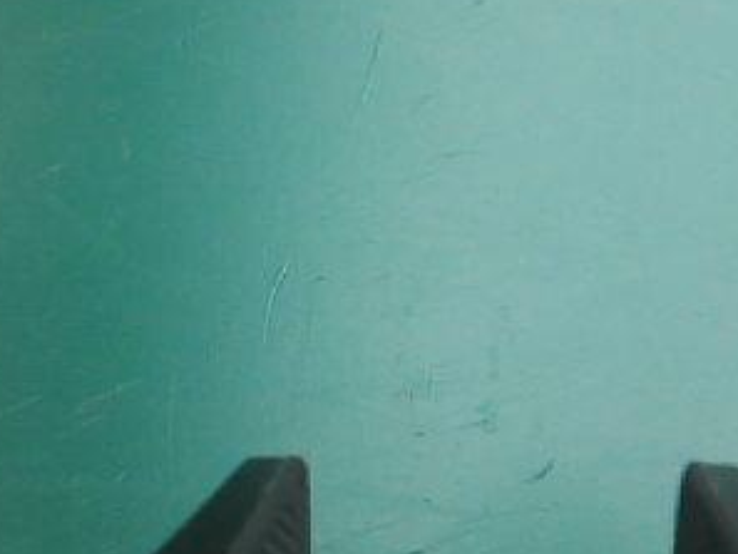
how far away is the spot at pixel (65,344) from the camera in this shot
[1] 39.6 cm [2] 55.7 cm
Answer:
[1] 39.6 cm
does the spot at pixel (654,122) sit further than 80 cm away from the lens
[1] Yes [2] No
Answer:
[2] No
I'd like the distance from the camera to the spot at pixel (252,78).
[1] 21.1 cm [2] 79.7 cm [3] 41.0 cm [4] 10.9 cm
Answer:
[3] 41.0 cm
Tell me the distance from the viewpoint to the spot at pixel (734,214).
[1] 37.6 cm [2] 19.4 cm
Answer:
[1] 37.6 cm
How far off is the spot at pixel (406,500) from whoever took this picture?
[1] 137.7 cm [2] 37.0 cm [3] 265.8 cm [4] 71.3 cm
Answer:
[2] 37.0 cm
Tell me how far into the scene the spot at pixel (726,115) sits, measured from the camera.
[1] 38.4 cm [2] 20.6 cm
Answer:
[1] 38.4 cm
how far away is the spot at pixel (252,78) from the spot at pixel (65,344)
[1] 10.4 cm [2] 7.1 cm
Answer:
[1] 10.4 cm
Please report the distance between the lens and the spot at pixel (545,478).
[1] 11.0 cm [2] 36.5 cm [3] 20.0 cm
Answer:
[2] 36.5 cm
